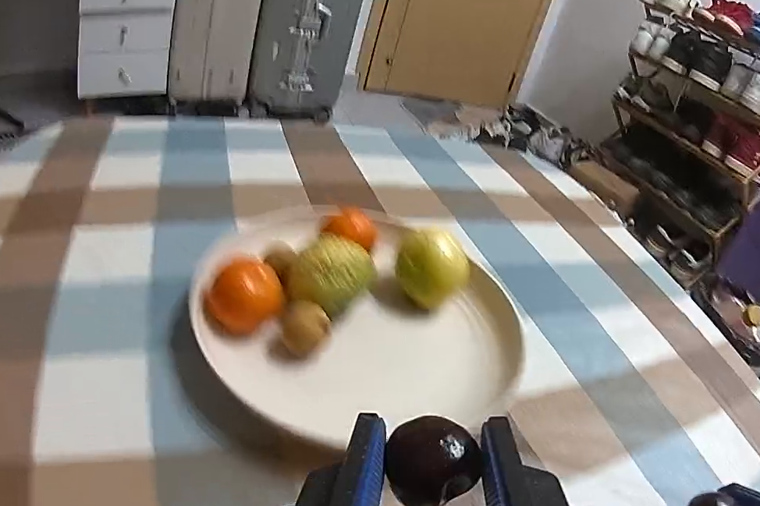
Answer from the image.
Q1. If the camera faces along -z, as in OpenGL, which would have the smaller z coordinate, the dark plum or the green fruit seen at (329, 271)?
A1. the green fruit

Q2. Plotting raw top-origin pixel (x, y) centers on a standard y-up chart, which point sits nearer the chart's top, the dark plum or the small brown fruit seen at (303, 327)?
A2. the dark plum

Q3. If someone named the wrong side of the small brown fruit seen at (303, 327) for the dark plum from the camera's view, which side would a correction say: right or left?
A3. right

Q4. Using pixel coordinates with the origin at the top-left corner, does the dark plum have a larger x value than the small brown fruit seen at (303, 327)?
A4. yes

